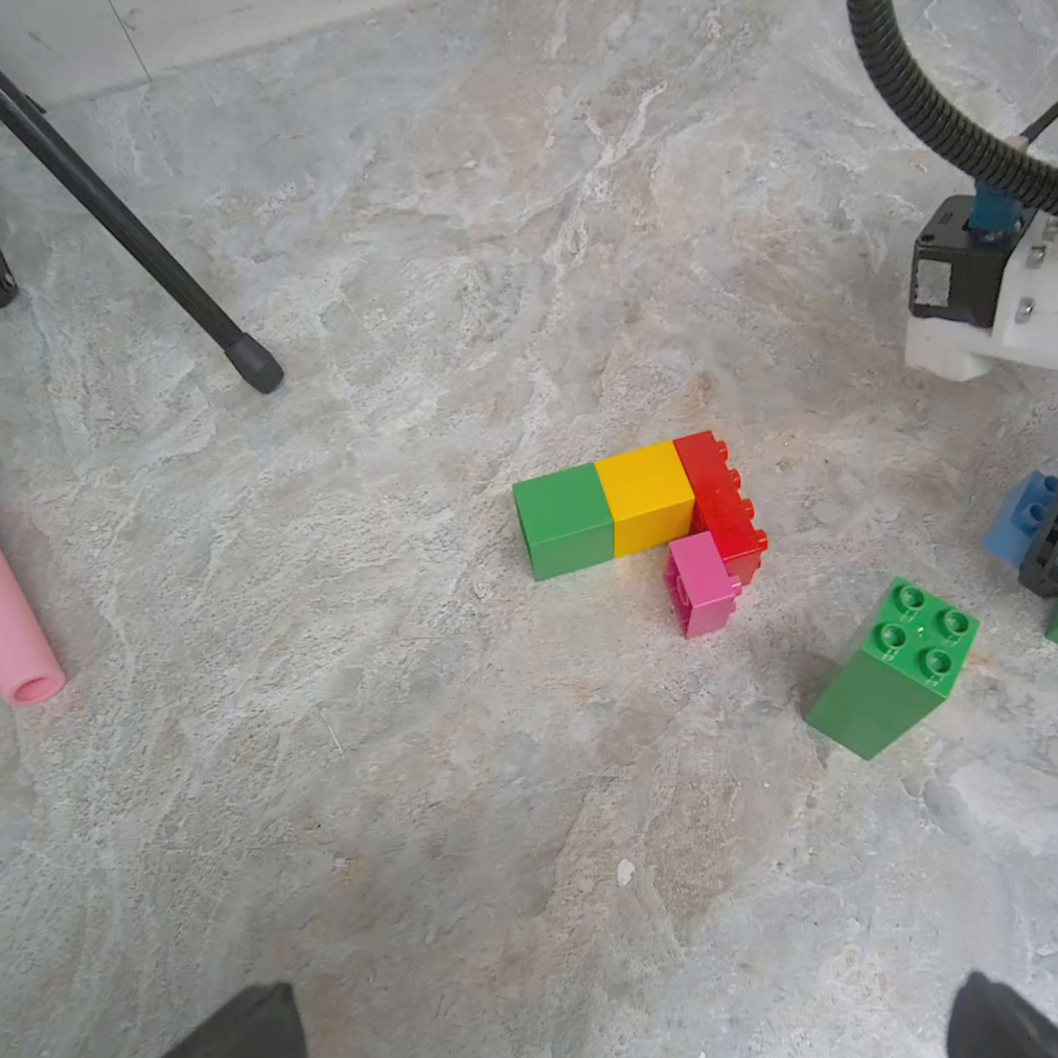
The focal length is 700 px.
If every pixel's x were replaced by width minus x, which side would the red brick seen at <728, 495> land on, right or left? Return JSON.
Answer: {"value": "left"}
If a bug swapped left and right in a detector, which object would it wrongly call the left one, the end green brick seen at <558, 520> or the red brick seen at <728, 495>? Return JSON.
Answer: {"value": "the red brick"}
